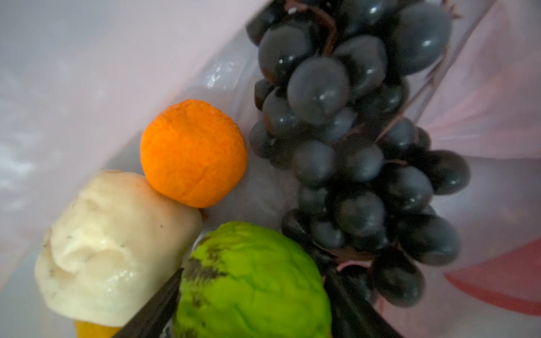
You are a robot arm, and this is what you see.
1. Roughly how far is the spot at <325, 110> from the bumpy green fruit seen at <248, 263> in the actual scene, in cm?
About 5.5 cm apart.
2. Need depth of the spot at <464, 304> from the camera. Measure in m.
It's about 0.102 m away.
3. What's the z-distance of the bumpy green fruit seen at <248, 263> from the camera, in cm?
6.7 cm.
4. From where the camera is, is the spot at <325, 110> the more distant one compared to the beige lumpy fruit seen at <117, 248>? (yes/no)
no
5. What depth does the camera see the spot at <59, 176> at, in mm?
Its depth is about 162 mm.
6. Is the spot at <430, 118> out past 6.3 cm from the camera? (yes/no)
yes
